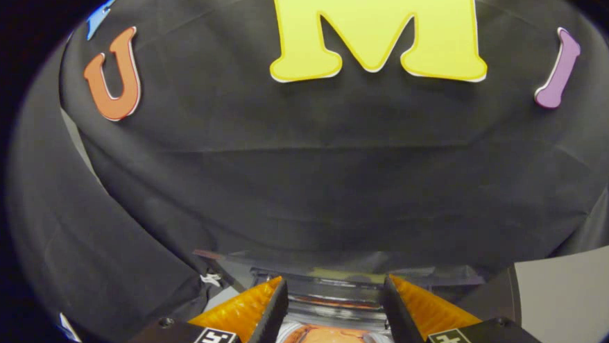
What's the depth of pixel <472, 180> in this frame? Measure in centimeters. Answer: ~43cm
Pixel <193, 66> or the small square black-and-white marker at <216, 339>, which one's closer? Answer: The small square black-and-white marker at <216, 339>
Estimate depth: pixel <369, 266>. Measure in centimeters. Answer: ~84cm
What's nearer the camera in this picture, pixel <386, 161> or pixel <153, 238>? Answer: Pixel <386, 161>
For this image, determine the depth of pixel <167, 210>. Measure in centimeters. Answer: ~80cm
What depth does the camera see pixel <320, 238> at? Measure in centimeters. Answer: ~74cm
Let me check the distance from pixel <320, 238> to the small square black-and-white marker at <216, 339>. Measure in centimeters. Answer: ~71cm
